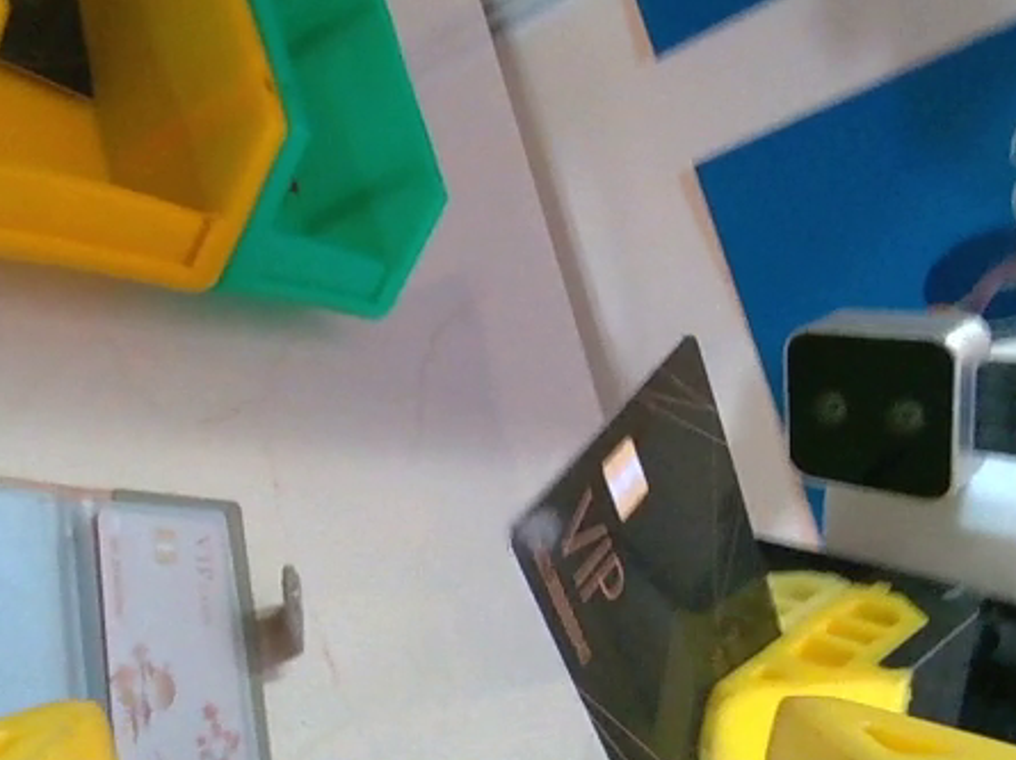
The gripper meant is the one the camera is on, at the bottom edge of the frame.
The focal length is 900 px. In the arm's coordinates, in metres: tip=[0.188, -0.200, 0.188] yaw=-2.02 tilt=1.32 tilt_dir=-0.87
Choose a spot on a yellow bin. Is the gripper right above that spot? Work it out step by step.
Yellow bin: at (174, 74)
Spot straight below the gripper: left of the picture
Error right in the picture ≈ 0.025 m
Error up in the picture ≈ 0.263 m
Picture right, in the arm's axes = (cos(yaw), sin(yaw)) = (cos(-2.02), sin(-2.02)) = (-0.434, -0.901)
Picture up, in the arm's axes = (-sin(yaw), cos(yaw)) = (0.901, -0.434)
Move = error right × picture right + error up × picture up = 0.025 × (-0.434, -0.901) + 0.263 × (0.901, -0.434) = (0.226, -0.137) m
Goal = tip + move = (0.188, -0.200) + (0.226, -0.137) = (0.414, -0.337) m
Distance to move = √(0.226² + (-0.137)²) = 0.264 m
Lined up (within 0.02 m)? 0.264 ≥ 0.02, so no
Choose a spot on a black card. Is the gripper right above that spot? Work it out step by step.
Black card: at (640, 553)
Spot straight below the gripper: left of the picture
Error right in the picture ≈ 0.048 m
Error up in the picture ≈ 0.040 m
Picture right, in the arm's axes = (cos(yaw), sin(yaw)) = (cos(-2.02), sin(-2.02)) = (-0.434, -0.901)
Picture up, in the arm's axes = (-sin(yaw), cos(yaw)) = (0.901, -0.434)
Move = error right × picture right + error up × picture up = 0.048 × (-0.434, -0.901) + 0.040 × (0.901, -0.434) = (0.015, -0.061) m
Goal = tip + move = (0.188, -0.200) + (0.015, -0.061) = (0.203, -0.261) m
Distance to move = √(0.015² + (-0.061)²) = 0.063 m
Lined up (within 0.02 m)? 0.063 ≥ 0.02, so no
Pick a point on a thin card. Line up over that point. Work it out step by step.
Thin card: at (167, 583)
Spot straight below the gripper: left of the picture
Error right in the picture ≈ 0.098 m
Error up in the picture ≈ 0.103 m
Picture right, in the arm's axes = (cos(yaw), sin(yaw)) = (cos(-2.02), sin(-2.02)) = (-0.434, -0.901)
Picture up, in the arm's axes = (-sin(yaw), cos(yaw)) = (0.901, -0.434)
Move = error right × picture right + error up × picture up = 0.098 × (-0.434, -0.901) + 0.103 × (0.901, -0.434) = (0.050, -0.133) m
Goal = tip + move = (0.188, -0.200) + (0.050, -0.133) = (0.238, -0.333) m
Distance to move = √(0.050² + (-0.133)²) = 0.142 m
Lined up already (within 0.02 m)? 0.142 ≥ 0.02, so no
